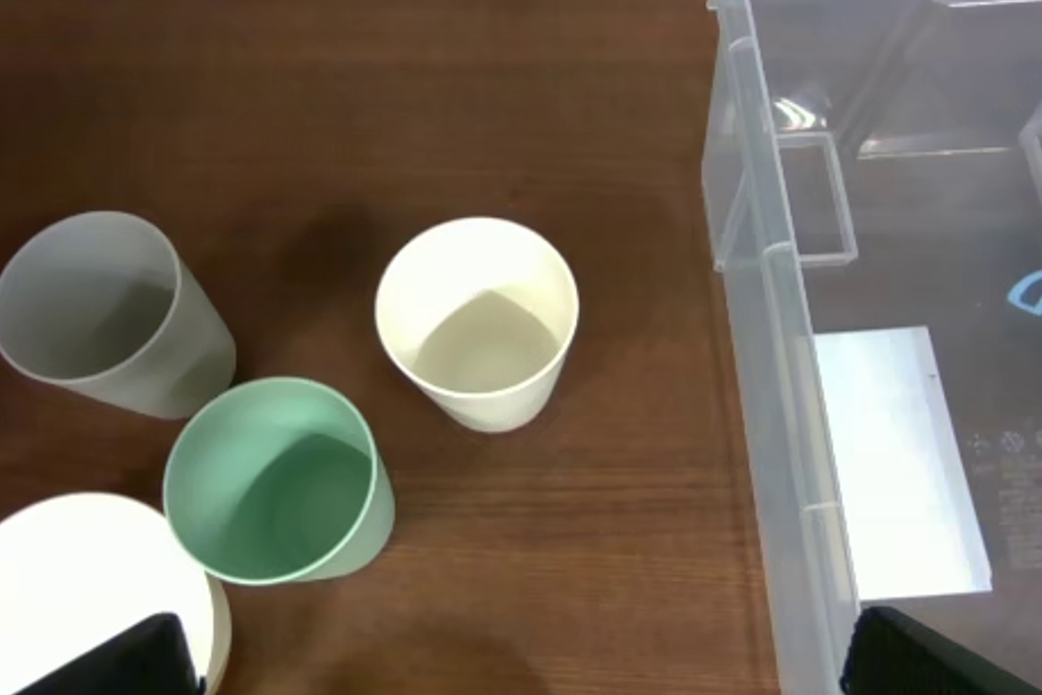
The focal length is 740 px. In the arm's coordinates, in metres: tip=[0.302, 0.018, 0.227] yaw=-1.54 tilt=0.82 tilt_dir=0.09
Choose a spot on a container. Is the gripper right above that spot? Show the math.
Container: pixel (977, 148)
Where the gripper would land: (558, 663)
Gap right in the picture ≈ 0.224 m
Gap up in the picture ≈ 0.257 m
Picture right, in the arm's axes = (cos(yaw), sin(yaw)) = (cos(-1.54), sin(-1.54)) = (0.031, -1.000)
Picture up, in the arm's axes = (-sin(yaw), cos(yaw)) = (1.000, 0.031)
Move = gap right × picture right + gap up × picture up = 0.224 × (0.031, -1.000) + 0.257 × (1.000, 0.031) = (0.264, -0.216) m
Goal = tip + move = (0.302, 0.018) + (0.264, -0.216) = (0.566, -0.198) m
Distance to move = √(0.264² + (-0.216)²) = 0.341 m
Lined up (within 0.02 m)? 0.341 ≥ 0.02, so no
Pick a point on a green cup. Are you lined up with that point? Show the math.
Green cup: pixel (278, 482)
Where the gripper would land: (558, 663)
Gap right in the picture ≈ -0.128 m
Gap up in the picture ≈ 0.077 m
Picture right, in the arm's axes = (cos(yaw), sin(yaw)) = (cos(-1.54), sin(-1.54)) = (0.031, -1.000)
Picture up, in the arm's axes = (-sin(yaw), cos(yaw)) = (1.000, 0.031)
Move = gap right × picture right + gap up × picture up = -0.128 × (0.031, -1.000) + 0.077 × (1.000, 0.031) = (0.073, 0.130) m
Goal = tip + move = (0.302, 0.018) + (0.073, 0.130) = (0.375, 0.148) m
Distance to move = √(0.073² + 0.130²) = 0.149 m
Lined up (within 0.02 m)? 0.149 ≥ 0.02, so no
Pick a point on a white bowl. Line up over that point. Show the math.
White bowl: pixel (80, 566)
Where the gripper would land: (558, 663)
Gap right in the picture ≈ -0.212 m
Gap up in the picture ≈ 0.039 m
Picture right, in the arm's axes = (cos(yaw), sin(yaw)) = (cos(-1.54), sin(-1.54)) = (0.031, -1.000)
Picture up, in the arm's axes = (-sin(yaw), cos(yaw)) = (1.000, 0.031)
Move = gap right × picture right + gap up × picture up = -0.212 × (0.031, -1.000) + 0.039 × (1.000, 0.031) = (0.032, 0.213) m
Goal = tip + move = (0.302, 0.018) + (0.032, 0.213) = (0.334, 0.231) m
Distance to move = √(0.032² + 0.213²) = 0.215 m
Lined up before the move (within 0.02 m)? 0.215 ≥ 0.02, so no
